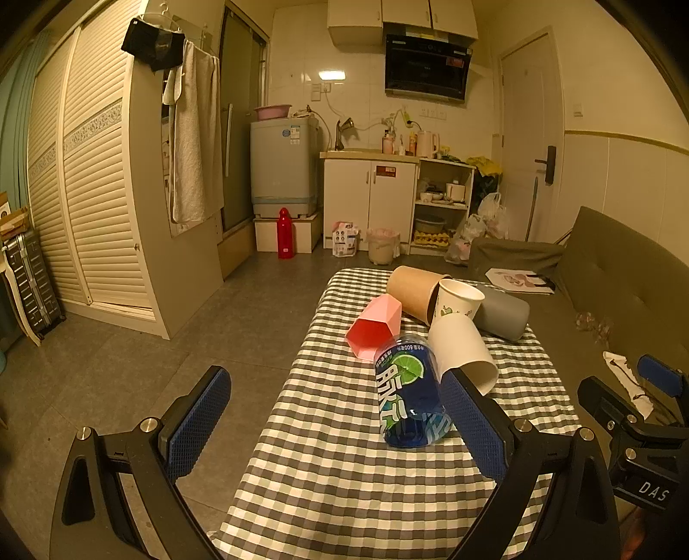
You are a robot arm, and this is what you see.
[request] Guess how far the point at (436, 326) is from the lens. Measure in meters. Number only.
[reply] 0.323
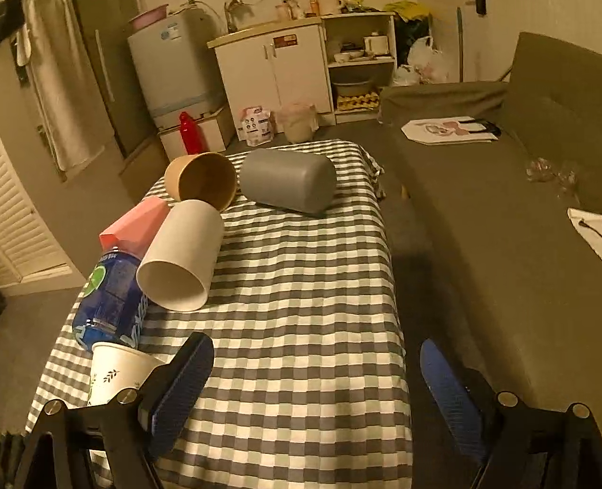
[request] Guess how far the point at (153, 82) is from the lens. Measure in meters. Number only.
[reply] 1.614
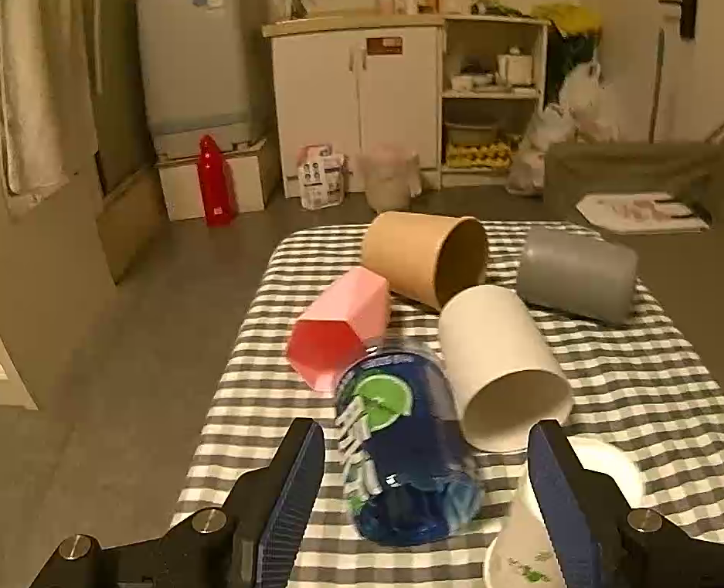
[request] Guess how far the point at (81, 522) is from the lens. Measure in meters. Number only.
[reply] 0.776
